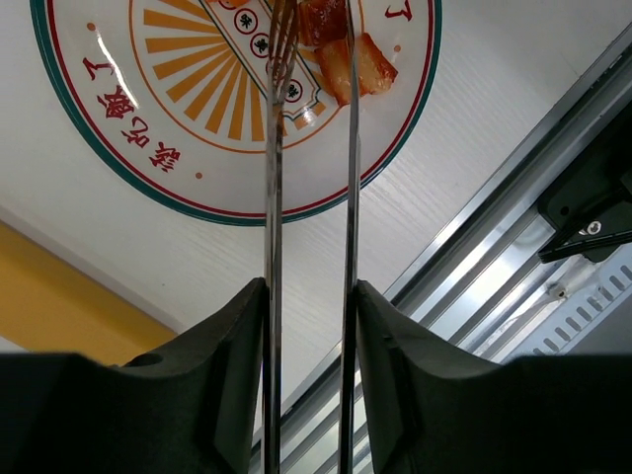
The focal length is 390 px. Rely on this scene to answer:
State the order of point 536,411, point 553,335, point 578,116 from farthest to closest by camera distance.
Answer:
point 553,335 > point 578,116 > point 536,411

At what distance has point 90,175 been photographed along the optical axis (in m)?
0.23

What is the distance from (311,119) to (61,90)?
129 mm

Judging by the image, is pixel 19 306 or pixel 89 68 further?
pixel 19 306

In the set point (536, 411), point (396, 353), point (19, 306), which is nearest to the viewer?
point (536, 411)

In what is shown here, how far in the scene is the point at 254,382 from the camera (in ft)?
0.36

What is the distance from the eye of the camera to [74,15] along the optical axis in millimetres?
187

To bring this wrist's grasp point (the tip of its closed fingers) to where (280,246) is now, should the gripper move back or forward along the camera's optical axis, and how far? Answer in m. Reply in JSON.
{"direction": "forward", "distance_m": 0.098}

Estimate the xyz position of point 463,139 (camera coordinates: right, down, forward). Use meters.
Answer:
(0.092, -0.064, 0.242)

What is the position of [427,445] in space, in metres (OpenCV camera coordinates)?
(0.018, 0.034, 0.063)

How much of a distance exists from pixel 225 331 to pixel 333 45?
17.0 centimetres

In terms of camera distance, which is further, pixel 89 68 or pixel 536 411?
pixel 89 68

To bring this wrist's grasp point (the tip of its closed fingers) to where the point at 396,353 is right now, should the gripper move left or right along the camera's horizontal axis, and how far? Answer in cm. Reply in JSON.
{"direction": "right", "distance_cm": 1.9}

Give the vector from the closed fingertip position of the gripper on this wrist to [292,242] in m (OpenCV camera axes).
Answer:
(-0.014, -0.018, 0.102)

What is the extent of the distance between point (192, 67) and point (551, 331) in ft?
1.02

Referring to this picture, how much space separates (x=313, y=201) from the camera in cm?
22.7

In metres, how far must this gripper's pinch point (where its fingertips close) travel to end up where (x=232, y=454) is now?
0.07

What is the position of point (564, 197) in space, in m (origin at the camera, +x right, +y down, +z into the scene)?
(0.164, -0.028, 0.253)

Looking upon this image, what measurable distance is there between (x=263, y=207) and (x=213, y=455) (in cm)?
16.8

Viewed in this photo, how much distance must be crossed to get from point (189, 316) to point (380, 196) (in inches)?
5.95

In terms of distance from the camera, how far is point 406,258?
26.3 cm

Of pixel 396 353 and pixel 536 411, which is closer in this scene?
pixel 536 411

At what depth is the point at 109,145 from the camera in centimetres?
20.2

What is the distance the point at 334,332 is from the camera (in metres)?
0.28

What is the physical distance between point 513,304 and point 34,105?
33.4 cm

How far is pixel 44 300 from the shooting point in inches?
8.65

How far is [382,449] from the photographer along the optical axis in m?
0.09
